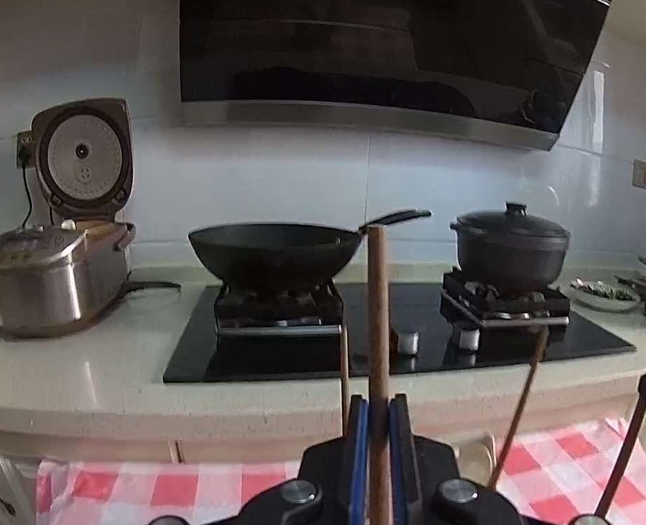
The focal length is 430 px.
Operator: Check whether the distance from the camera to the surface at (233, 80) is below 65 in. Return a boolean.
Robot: true
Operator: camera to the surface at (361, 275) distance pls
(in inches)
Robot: 41.2 in
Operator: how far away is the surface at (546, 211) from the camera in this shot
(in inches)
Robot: 44.1 in
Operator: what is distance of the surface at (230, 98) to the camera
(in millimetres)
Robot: 848 mm
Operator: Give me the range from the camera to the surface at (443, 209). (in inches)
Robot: 42.5 in
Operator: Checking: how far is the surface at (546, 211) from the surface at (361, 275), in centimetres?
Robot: 58.5 cm
